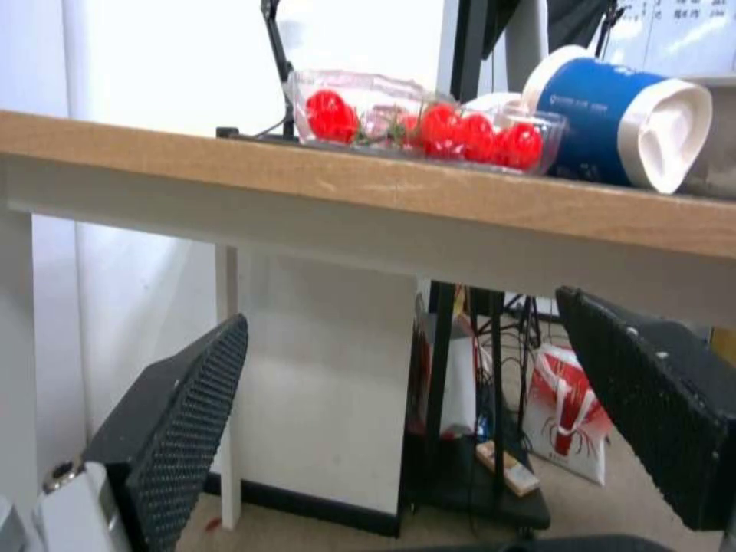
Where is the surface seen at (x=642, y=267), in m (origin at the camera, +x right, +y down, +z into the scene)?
(0.189, -0.009, 0.257)

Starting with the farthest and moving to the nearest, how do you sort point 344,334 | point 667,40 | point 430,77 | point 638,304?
point 667,40 → point 344,334 → point 430,77 → point 638,304

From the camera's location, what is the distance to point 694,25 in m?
2.154

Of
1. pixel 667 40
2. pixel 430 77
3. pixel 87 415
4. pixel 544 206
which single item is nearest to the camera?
pixel 544 206

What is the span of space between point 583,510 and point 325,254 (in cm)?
123.4

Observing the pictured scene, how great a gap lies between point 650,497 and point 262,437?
1264mm

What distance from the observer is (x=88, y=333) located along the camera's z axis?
3.282 feet

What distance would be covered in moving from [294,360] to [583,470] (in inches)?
41.10

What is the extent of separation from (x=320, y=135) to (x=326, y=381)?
2.441 ft

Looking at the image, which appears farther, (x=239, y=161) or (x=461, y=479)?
(x=461, y=479)

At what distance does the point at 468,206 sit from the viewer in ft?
0.664

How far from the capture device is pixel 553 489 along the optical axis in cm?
122.1

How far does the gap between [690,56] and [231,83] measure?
8.703ft

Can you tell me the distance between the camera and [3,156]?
0.320 m

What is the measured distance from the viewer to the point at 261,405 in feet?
3.189

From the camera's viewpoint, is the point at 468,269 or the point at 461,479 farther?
the point at 461,479

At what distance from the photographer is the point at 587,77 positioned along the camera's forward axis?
0.272m

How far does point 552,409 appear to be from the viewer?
4.266 feet

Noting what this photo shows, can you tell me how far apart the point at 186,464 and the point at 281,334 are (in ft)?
2.873

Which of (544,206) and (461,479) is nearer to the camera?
(544,206)

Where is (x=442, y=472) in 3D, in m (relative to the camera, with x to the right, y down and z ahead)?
(0.215, 0.413, 1.096)

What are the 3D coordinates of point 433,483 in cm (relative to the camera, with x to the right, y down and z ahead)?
(18.1, 42.0, 105.5)

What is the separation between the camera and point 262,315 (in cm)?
92.7
